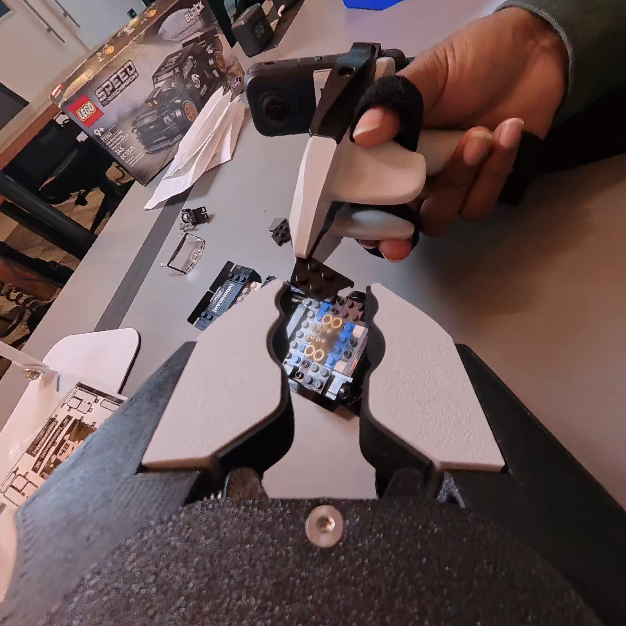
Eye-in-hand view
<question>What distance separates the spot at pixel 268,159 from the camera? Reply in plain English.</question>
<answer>The range from the camera to the spot at pixel 268,159 is 40.9 centimetres.</answer>
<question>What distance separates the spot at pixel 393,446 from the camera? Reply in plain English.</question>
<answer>The range from the camera to the spot at pixel 393,446 is 6.7 centimetres.</answer>
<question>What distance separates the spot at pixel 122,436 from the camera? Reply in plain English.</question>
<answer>The range from the camera to the spot at pixel 122,436 is 6.8 centimetres.</answer>
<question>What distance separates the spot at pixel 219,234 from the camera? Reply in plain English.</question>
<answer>The range from the camera to the spot at pixel 219,234 is 37.5 centimetres.</answer>
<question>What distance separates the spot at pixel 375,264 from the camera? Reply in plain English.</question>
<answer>The range from the camera to the spot at pixel 375,264 is 24.7 centimetres.</answer>
